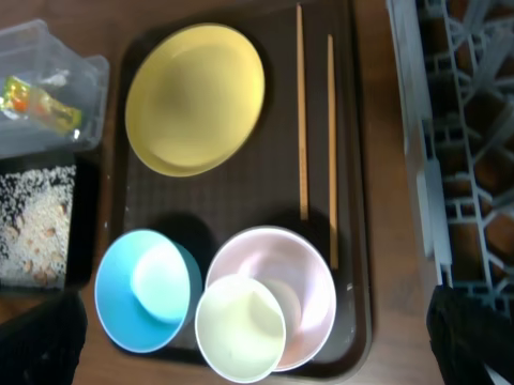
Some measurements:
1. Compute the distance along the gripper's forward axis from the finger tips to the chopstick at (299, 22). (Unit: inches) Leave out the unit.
13.8
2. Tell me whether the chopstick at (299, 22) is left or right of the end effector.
right
